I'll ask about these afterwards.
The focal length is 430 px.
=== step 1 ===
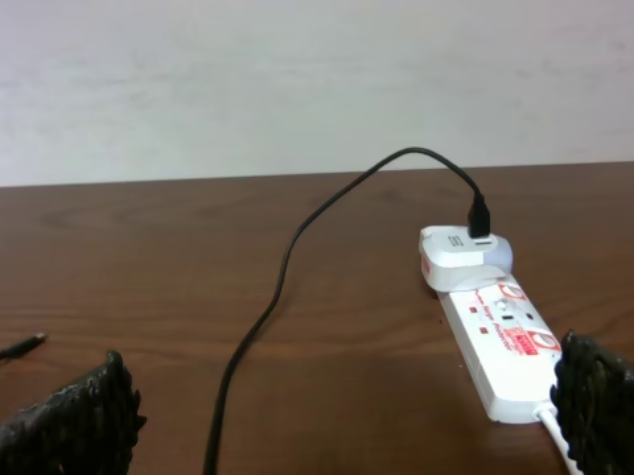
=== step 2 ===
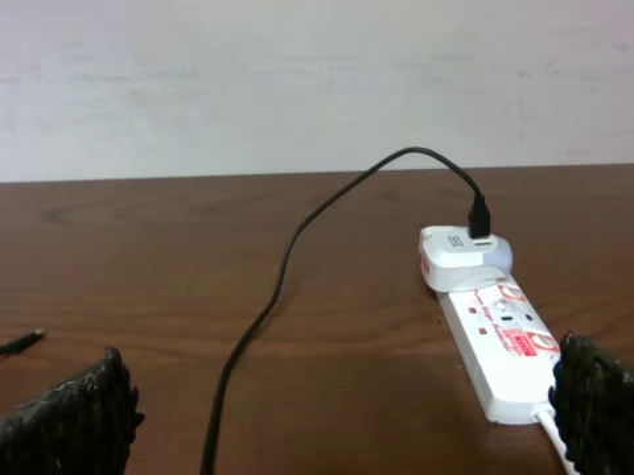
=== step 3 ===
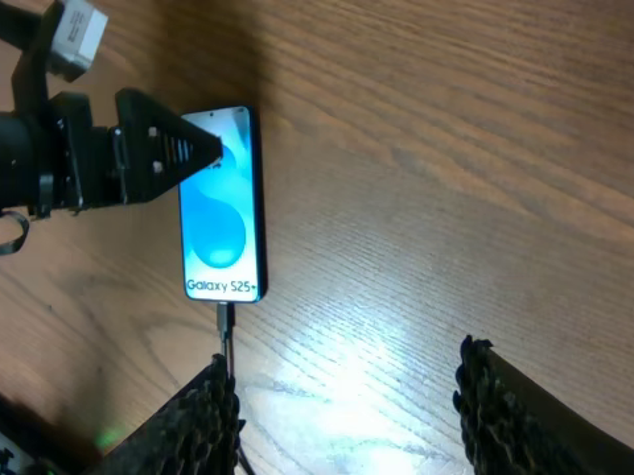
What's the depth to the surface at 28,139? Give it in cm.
24.5

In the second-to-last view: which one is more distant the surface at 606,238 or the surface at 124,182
surface at 124,182

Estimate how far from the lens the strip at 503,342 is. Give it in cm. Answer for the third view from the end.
29.1

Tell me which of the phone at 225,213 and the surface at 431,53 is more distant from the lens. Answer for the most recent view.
phone at 225,213

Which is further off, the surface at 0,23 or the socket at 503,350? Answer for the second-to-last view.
surface at 0,23

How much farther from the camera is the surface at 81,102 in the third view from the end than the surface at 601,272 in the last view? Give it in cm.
31.0

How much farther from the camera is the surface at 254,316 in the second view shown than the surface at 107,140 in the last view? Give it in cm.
11.0

